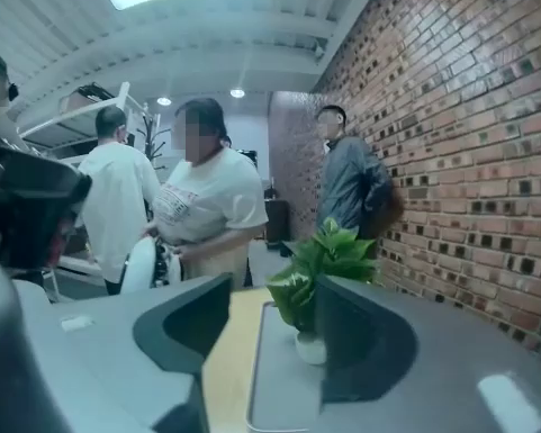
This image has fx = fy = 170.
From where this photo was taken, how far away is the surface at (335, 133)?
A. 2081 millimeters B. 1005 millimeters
B. 1005 millimeters
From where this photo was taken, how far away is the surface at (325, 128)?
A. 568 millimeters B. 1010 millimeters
B. 1010 millimeters
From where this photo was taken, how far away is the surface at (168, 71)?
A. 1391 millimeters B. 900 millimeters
A. 1391 millimeters
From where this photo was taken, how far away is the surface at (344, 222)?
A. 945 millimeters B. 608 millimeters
A. 945 millimeters
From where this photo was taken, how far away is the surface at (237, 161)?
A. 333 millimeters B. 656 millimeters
B. 656 millimeters
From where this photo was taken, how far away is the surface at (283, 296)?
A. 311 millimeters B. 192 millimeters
A. 311 millimeters
